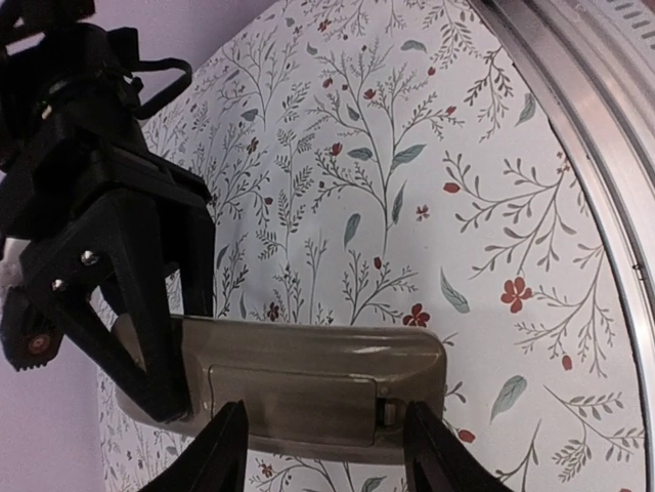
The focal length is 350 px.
**Question:** how far away is the spot at (335, 260) from the spot at (441, 88)
a. 0.153 metres
b. 0.221 metres
**Answer:** a

**Question:** checking depth order, the spot at (454, 475) or the spot at (402, 174) nearer the camera?
a. the spot at (454, 475)
b. the spot at (402, 174)
**Answer:** a

**Question:** Which object, the spot at (335, 260) or the spot at (436, 311), has more distance to the camera?
a. the spot at (436, 311)
b. the spot at (335, 260)
**Answer:** b

**Question:** Quick one: depth of the spot at (577, 276)?
a. 0.155 metres
b. 0.078 metres
**Answer:** a

